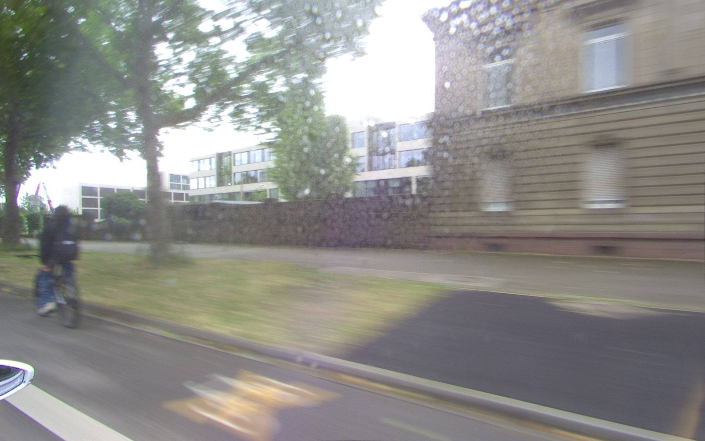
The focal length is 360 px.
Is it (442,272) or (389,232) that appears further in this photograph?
(389,232)

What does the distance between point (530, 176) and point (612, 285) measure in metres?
6.56

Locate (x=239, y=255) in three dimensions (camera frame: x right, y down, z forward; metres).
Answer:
(-4.59, 1.12, 14.59)

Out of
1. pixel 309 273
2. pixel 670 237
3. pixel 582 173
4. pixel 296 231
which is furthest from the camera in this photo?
pixel 296 231

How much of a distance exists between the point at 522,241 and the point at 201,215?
69.9 ft

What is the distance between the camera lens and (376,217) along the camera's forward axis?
1686cm

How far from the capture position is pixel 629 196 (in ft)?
38.7

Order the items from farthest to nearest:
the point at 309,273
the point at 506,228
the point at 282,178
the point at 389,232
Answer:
the point at 282,178 → the point at 389,232 → the point at 506,228 → the point at 309,273

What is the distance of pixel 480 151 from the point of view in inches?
561

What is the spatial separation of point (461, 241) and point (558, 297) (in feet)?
26.2

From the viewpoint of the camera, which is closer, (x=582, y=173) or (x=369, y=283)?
(x=369, y=283)

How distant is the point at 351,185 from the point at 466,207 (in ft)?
68.4

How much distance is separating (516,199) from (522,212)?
0.54 meters

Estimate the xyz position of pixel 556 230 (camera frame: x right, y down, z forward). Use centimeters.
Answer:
(727, 13, 1291)

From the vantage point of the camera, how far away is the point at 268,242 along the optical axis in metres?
20.5

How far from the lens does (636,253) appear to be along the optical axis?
458 inches

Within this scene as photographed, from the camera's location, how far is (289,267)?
10905mm

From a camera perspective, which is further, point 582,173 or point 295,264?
point 582,173

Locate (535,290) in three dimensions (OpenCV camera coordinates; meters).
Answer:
(3.74, 1.25, 7.37)

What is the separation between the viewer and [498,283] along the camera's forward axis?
8024 mm

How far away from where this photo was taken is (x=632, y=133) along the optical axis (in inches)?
459

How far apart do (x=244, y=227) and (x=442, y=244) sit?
1232 cm

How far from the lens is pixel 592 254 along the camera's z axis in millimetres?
12233
